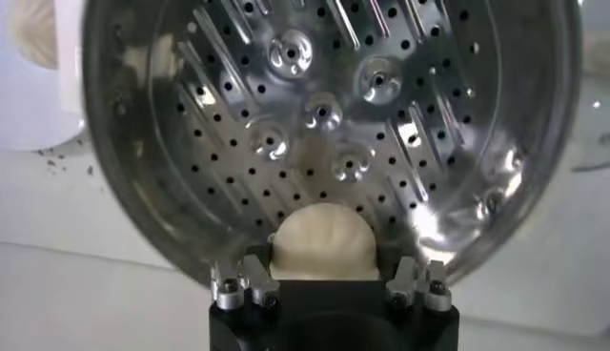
(1) Where along the depth axis is the steamer located at x=324, y=124, counting from the camera?
Solution: 26.3 centimetres
(2) What is the distance between the camera and point x=597, y=162?
Solution: 42.1 centimetres
(3) Need the farther of point x=514, y=222 and point x=62, y=30 from the camera.
Solution: Point x=514, y=222
(4) Determine whether point x=281, y=16 is located at a distance greater than 11 centimetres from the camera. (Y/N)
Solution: Y
